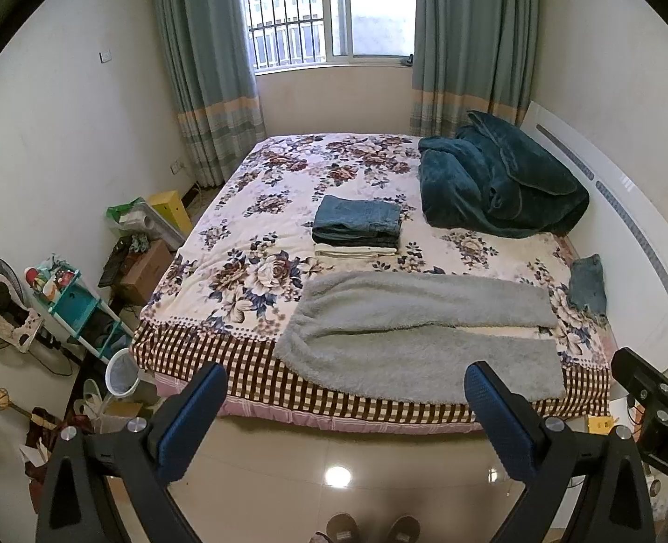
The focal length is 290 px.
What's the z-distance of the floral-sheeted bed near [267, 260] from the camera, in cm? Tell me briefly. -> About 99.3 cm from the camera.
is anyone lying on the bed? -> no, nobody's on it
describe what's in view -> A bedroom seen from above with a clothes-strewn bed under a window, clutter along the left wall, and two dark robot grippers in the foreground.
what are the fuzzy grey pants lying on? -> They're laid out on the bed.
